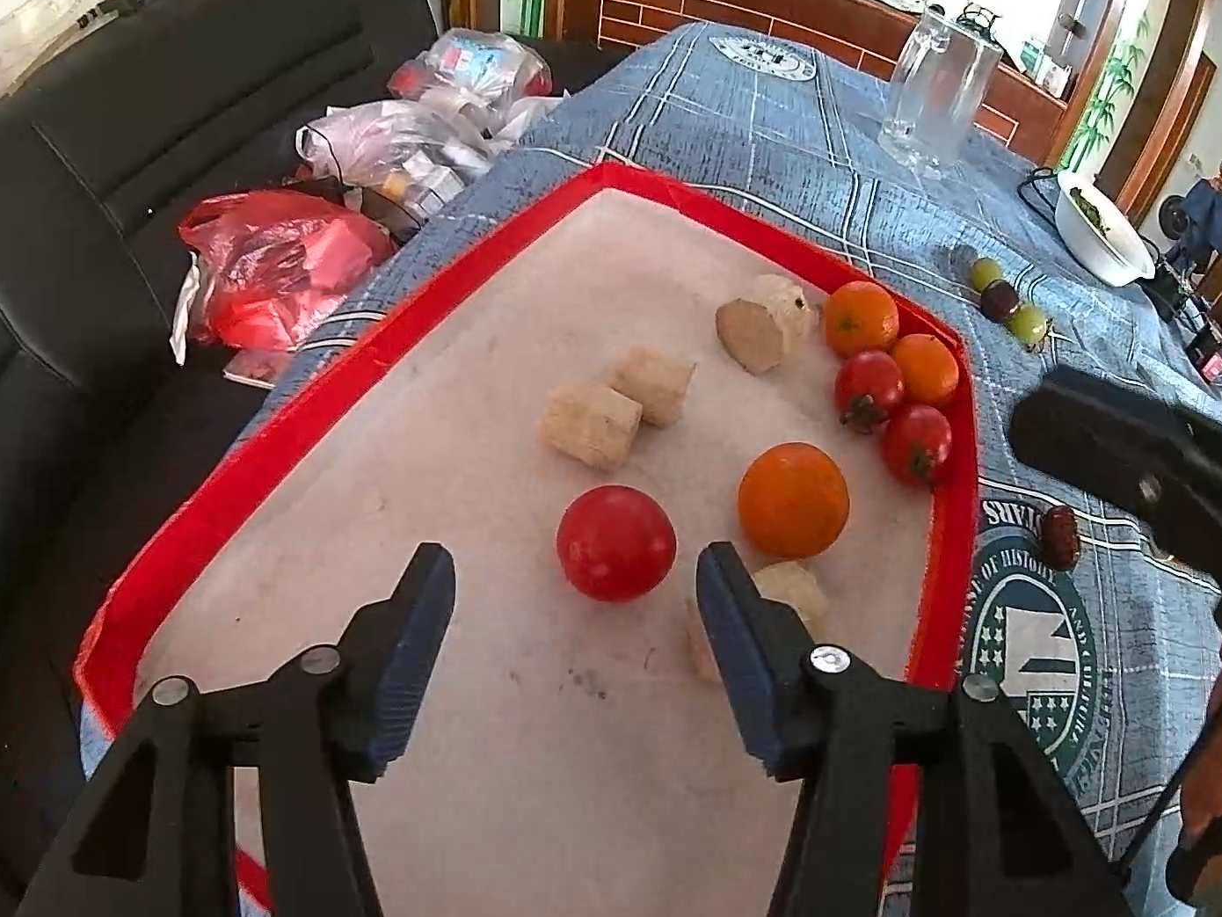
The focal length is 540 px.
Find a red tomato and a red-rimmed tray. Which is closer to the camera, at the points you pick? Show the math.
Red tomato: at (613, 534), depth ≈ 13.6 cm
Red-rimmed tray: at (637, 228), depth ≈ 25.0 cm
Compare the depths: 13.6 < 25.0
Closer: red tomato
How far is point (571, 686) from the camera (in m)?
0.13
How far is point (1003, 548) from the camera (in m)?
0.17
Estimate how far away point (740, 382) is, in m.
0.21
